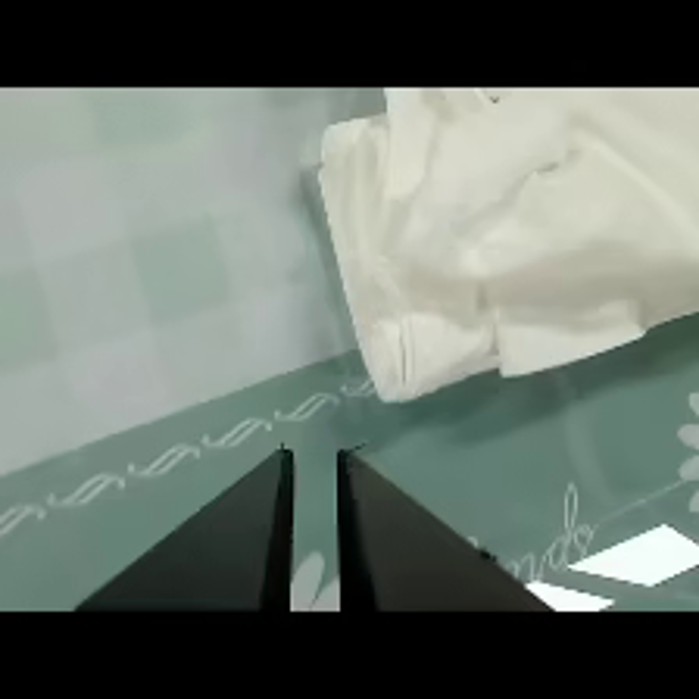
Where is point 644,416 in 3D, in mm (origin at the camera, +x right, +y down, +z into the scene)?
(175, 30, 412)

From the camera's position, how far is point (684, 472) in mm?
422

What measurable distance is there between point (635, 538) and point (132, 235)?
30.8 cm

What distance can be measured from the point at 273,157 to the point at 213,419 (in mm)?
125

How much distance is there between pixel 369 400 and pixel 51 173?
0.17m

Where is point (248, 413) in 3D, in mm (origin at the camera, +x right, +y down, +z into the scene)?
(-36, 24, 343)

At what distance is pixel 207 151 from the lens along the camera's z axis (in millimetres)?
340

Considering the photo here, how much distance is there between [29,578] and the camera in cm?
31.5

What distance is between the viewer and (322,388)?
1.162ft

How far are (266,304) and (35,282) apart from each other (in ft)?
0.33

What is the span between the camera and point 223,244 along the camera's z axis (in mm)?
341

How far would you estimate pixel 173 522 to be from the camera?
0.33m

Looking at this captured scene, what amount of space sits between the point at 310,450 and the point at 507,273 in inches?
5.26

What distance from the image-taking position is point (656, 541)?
1.367 feet

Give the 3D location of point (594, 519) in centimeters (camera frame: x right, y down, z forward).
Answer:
(14.4, 8.5, 40.3)

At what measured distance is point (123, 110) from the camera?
1.081ft

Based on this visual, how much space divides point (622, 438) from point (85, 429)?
278 mm

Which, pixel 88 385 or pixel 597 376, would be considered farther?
pixel 597 376

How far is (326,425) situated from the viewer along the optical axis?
355mm

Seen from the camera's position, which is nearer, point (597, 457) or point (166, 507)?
point (166, 507)
